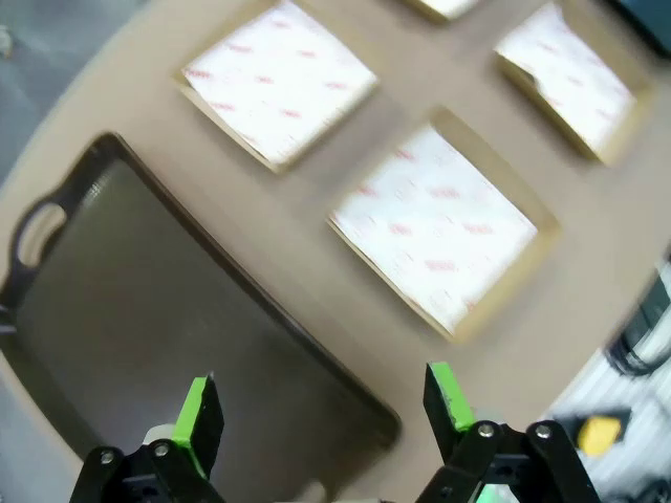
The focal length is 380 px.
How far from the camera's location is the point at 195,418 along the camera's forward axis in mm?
103

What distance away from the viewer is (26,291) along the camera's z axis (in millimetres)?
327

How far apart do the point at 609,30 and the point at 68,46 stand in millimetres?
1393

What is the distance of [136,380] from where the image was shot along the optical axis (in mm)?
318

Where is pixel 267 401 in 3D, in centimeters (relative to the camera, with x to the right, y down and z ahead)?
(-5.3, 12.3, 31.1)

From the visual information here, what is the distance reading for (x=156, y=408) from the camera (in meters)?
0.317

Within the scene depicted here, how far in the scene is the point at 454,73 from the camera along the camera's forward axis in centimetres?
30.3

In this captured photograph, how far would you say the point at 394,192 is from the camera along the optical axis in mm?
302

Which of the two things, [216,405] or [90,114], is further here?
[90,114]

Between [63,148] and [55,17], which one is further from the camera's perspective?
[55,17]

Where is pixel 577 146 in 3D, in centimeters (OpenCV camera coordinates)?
(23.0, -10.5, 29.0)

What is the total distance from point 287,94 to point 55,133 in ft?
0.884

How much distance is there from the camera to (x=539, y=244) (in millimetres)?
291

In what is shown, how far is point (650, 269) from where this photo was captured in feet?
0.953

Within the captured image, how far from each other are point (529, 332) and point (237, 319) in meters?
0.255

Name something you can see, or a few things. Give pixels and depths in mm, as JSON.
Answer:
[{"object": "tray", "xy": [156, 292], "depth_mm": 317}]

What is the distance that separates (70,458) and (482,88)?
58.8cm

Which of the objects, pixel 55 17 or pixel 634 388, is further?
pixel 55 17
